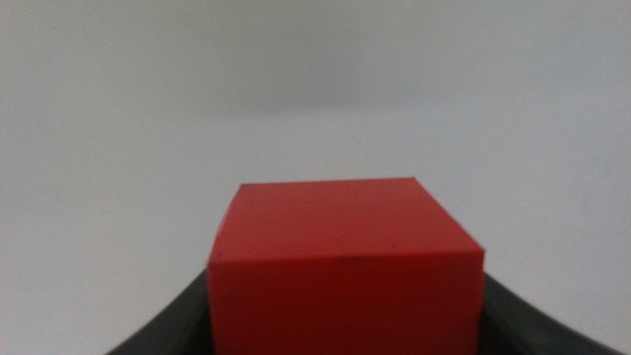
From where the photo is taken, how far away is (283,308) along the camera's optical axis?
82 millimetres

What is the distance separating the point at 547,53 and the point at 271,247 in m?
0.150

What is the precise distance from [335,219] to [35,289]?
17.3 centimetres

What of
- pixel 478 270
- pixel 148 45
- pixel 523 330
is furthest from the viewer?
pixel 148 45

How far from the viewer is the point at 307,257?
0.080m

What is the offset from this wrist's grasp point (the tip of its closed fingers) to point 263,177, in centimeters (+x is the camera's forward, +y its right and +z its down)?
(7.3, -2.8, -2.9)

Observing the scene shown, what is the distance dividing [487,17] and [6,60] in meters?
0.198

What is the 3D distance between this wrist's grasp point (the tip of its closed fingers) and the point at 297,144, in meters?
0.083

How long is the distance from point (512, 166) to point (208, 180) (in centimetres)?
12.9

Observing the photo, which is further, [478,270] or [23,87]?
[23,87]

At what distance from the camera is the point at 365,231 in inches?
3.68

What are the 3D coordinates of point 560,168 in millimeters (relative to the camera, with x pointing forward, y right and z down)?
(187, 100, -5)

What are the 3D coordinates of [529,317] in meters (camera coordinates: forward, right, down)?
(0.081, 0.038, 0.025)

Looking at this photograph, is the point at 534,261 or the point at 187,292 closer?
the point at 187,292

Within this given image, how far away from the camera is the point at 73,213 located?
197mm

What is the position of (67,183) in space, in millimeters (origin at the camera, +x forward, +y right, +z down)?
(195, -110, 2)

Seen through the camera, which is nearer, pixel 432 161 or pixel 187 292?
pixel 187 292

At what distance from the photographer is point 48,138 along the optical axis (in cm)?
19.1

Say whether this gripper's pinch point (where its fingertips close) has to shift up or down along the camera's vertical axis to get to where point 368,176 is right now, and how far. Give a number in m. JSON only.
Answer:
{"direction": "up", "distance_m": 0.030}

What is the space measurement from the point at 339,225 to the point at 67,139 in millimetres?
149

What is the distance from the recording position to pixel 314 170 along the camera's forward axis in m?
0.190

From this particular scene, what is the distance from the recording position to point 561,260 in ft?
0.640

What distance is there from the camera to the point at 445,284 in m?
0.088

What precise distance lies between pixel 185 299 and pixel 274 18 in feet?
0.413

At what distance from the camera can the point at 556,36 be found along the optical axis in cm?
17.7

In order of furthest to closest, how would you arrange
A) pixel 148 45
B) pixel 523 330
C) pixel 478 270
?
pixel 148 45
pixel 478 270
pixel 523 330

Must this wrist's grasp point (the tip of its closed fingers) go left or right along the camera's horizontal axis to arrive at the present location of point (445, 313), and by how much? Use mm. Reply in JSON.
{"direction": "right", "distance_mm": 21}
